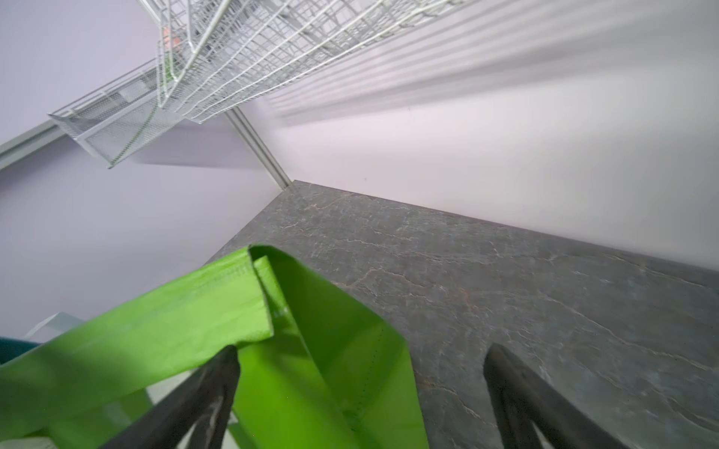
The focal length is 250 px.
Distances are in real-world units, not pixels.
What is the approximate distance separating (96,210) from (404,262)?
68.4cm

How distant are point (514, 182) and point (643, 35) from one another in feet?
0.462

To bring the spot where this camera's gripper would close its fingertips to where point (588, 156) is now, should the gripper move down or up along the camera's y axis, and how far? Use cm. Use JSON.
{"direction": "up", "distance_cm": 10.0}

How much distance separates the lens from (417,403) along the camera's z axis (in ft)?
0.770

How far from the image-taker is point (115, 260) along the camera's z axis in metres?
0.586

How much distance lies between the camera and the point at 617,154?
0.657 ft

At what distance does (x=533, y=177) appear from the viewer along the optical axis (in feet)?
0.855

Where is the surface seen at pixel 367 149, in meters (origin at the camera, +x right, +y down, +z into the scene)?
(0.012, -0.113, 0.441)

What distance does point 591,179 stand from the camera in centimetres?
22.3

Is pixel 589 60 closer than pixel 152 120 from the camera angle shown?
Yes

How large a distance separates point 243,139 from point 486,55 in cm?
68.6

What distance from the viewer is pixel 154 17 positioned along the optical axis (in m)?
0.563

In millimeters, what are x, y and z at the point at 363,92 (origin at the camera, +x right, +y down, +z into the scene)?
(4, -169, 360)

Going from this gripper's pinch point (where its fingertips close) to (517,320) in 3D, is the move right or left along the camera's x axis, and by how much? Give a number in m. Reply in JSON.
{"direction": "right", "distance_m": 0.157}

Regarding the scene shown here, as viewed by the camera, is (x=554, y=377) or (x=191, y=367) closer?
(x=191, y=367)

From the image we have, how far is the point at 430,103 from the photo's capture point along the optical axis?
0.298 meters

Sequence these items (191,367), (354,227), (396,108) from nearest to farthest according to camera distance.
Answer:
(191,367)
(396,108)
(354,227)

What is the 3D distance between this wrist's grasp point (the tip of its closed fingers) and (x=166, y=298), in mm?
84

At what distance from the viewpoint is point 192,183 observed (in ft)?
2.191

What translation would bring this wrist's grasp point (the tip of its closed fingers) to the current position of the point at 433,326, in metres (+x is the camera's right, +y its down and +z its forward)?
(0.082, 0.064, 0.192)

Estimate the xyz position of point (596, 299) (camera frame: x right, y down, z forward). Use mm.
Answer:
(220, 71, 235)

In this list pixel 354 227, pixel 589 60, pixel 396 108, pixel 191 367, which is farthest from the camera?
pixel 354 227

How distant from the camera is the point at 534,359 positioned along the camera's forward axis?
226mm

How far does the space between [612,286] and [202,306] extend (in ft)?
1.083

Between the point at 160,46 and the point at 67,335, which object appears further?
the point at 160,46

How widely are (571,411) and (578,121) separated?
0.224 meters

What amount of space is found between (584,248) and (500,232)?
0.276 feet
